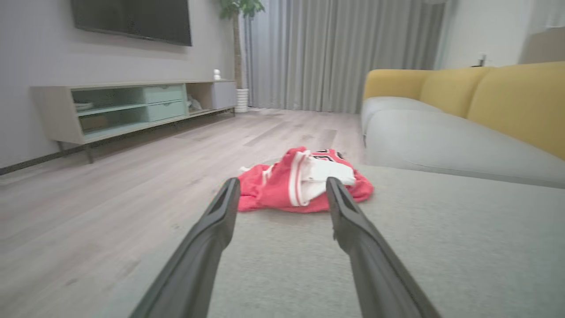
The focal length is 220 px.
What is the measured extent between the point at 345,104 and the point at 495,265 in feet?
12.12

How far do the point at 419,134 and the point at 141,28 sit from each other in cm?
233.2

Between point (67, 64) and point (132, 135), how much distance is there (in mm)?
777

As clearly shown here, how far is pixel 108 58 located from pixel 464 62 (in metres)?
3.36

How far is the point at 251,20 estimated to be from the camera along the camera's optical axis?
3.56 meters

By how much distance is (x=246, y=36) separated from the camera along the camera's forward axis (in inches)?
144.85

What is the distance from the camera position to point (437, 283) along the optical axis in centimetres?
20.8

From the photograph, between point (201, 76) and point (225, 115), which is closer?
point (201, 76)

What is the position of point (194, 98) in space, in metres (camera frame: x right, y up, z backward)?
(-1.082, 0.860, -2.640)

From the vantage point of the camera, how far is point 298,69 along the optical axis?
11.955 ft

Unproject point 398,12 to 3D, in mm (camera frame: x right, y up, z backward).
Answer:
(1653, 2225, -2985)

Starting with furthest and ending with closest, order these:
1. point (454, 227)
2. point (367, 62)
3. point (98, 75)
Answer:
1. point (367, 62)
2. point (98, 75)
3. point (454, 227)

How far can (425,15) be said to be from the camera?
2909mm

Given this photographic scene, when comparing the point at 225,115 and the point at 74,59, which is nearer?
the point at 74,59

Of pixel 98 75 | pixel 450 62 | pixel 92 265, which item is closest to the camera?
pixel 92 265

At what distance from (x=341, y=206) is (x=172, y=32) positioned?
9.123ft

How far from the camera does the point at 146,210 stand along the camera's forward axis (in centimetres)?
99.6

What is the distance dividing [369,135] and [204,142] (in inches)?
54.37

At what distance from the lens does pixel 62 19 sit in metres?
1.38

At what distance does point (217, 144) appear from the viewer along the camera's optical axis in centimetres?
190.5

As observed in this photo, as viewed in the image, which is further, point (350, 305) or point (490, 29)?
point (490, 29)

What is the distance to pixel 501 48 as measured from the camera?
1574 millimetres

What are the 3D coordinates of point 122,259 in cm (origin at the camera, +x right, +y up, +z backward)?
(-56.4, -31.9, -73.9)
